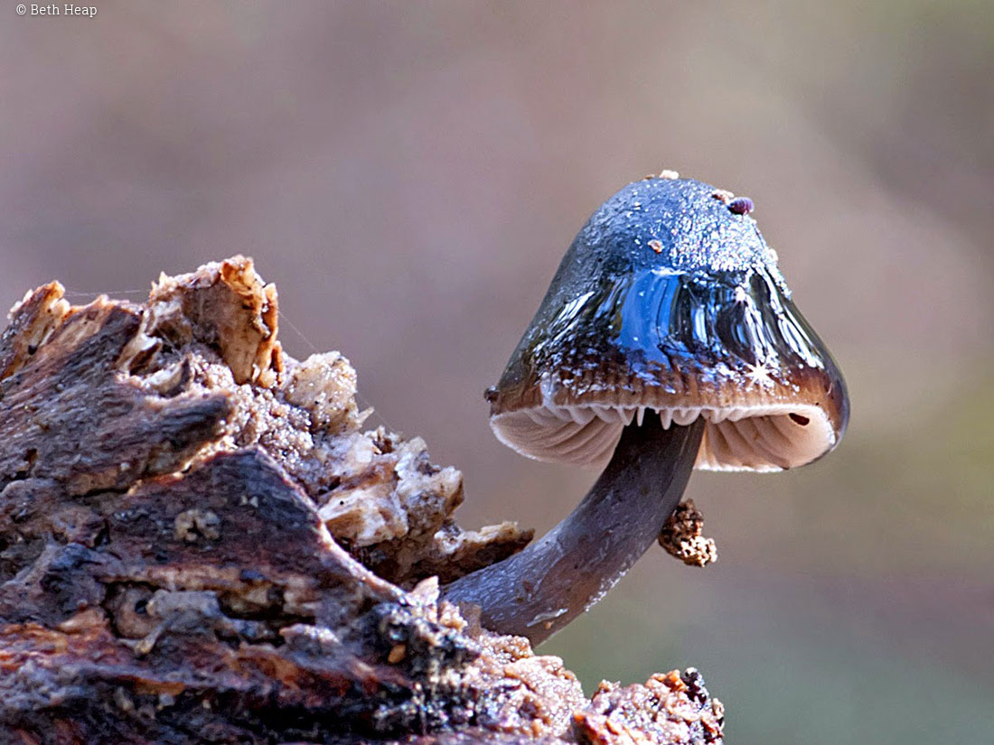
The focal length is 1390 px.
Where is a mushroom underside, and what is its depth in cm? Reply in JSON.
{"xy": [717, 445], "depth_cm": 5.2}
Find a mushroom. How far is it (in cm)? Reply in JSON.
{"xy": [651, 388], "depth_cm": 4.0}
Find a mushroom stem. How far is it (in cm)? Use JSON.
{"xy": [587, 537], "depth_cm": 4.3}
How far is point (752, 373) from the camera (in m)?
0.041
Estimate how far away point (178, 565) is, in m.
0.034
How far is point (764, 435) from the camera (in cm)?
4.9
